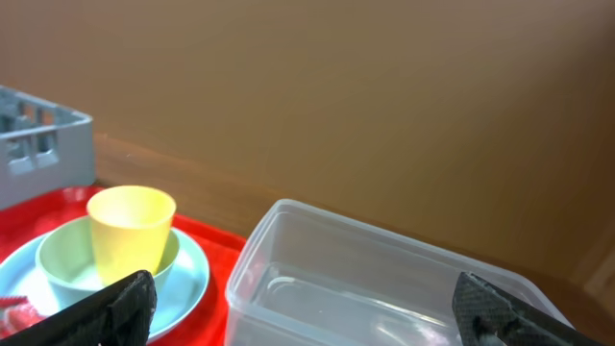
Input: Reading the objects left to right like words in a sentence, does the red printed snack wrapper come before or after the yellow cup?
Output: before
Input: To tow the yellow cup over to the red printed snack wrapper, which way should the robot drag it, right or left?
Output: left
Input: To tow the plate at pixel (22,277) further from the centre of the photo, which side of it should the rope be tied to, right or left?
Output: left
